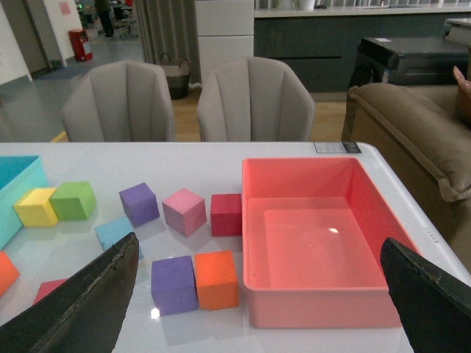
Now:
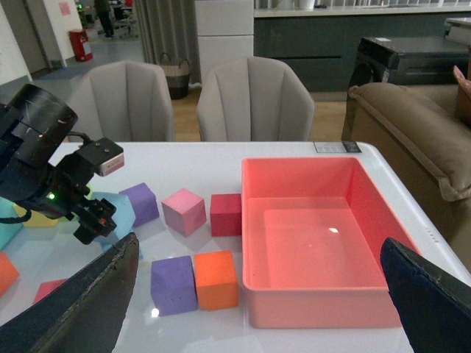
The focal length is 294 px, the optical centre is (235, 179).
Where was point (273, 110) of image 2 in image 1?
[273, 110]
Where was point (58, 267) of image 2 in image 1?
[58, 267]
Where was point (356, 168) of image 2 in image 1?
[356, 168]
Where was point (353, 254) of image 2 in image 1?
[353, 254]
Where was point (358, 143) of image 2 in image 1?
[357, 144]
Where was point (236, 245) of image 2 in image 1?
[236, 246]
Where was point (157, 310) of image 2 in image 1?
[157, 310]
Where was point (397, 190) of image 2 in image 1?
[397, 190]
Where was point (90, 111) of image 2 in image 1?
[90, 111]
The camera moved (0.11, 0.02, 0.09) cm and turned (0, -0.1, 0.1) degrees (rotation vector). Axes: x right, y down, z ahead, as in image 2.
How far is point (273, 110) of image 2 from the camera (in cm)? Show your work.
In image 1: (273, 110)
Lens distortion: small
With the camera's turn undone = (273, 110) rotated by (0, 0.1, -0.1) degrees = (273, 110)
Parallax in x = 273 - 273 = 0 px, too small to triangulate
Depth by eye: about 114.7 cm
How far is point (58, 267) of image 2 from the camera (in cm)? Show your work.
In image 1: (58, 267)
Lens distortion: small
With the camera's turn undone = (58, 267) rotated by (0, 0.1, -0.1) degrees = (59, 267)
Parallax in x = 59 - 58 = 1 px, too small to triangulate
Depth by eye: about 51.6 cm
